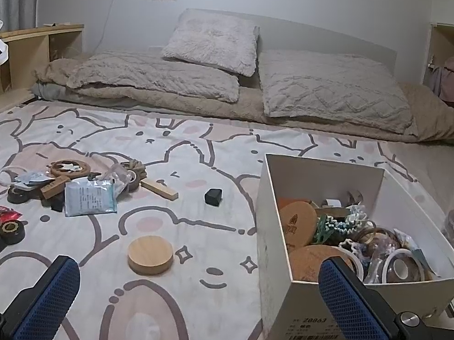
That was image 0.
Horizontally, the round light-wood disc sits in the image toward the left.
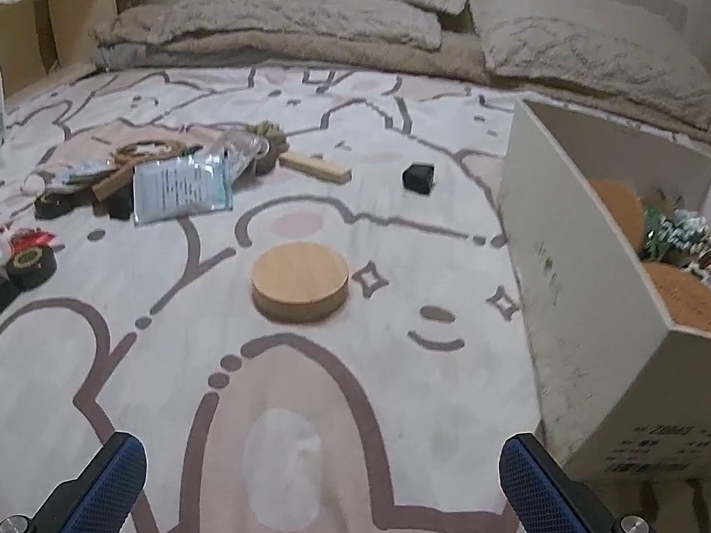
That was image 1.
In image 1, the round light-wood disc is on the right.
